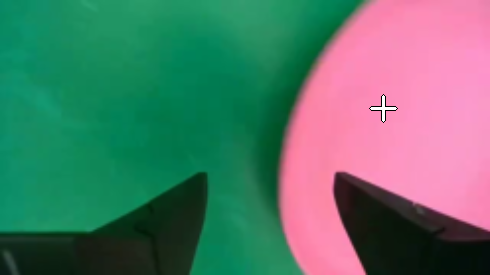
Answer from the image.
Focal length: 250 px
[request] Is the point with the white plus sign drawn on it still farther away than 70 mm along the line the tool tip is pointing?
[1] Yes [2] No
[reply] 2
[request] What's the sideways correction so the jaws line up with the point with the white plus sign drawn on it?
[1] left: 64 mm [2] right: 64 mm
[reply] 2
